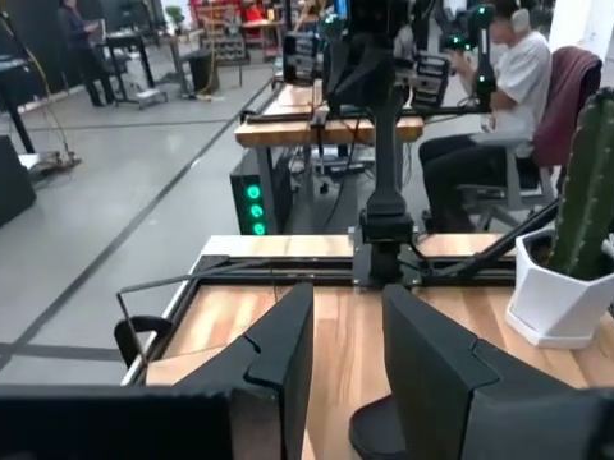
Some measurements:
the seated person @ (505, 88) camera range = 2.00 meters
farther from camera (the spot at pixel (168, 229) vs the spot at pixel (168, 427)) = the spot at pixel (168, 229)
farther item, the spot at pixel (563, 31) vs the spot at pixel (537, 143) = the spot at pixel (563, 31)
